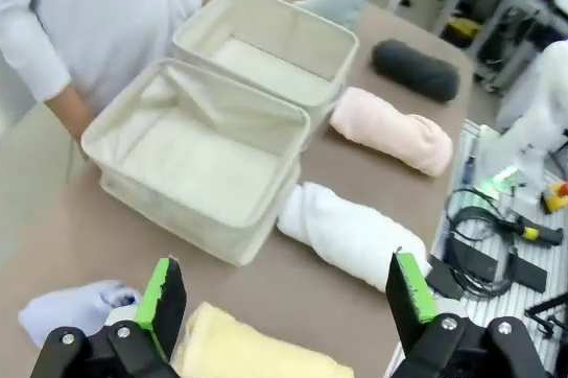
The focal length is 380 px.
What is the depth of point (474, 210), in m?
0.84
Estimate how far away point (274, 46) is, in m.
0.78
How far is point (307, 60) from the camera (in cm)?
76.3
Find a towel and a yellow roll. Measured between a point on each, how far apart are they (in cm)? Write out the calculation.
Towel: pixel (365, 119), depth ~ 65.5 cm
Yellow roll: pixel (221, 354), depth ~ 42.5 cm
Offset across the image ~ 38.8 cm
Depth offset = 65.5 - 42.5 = 23.0 cm
Distance = sqrt(offset across the image**2 + depth offset**2) = sqrt(38.8**2 + 23.0**2) = 45.1 cm
